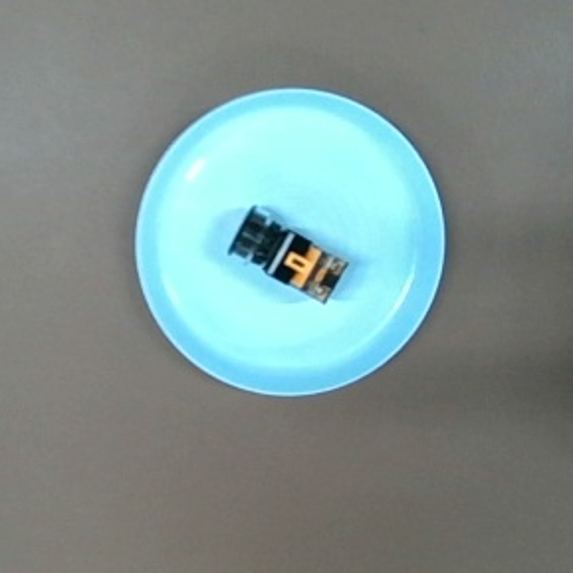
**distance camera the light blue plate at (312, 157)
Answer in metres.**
0.465

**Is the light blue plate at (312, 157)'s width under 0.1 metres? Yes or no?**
No

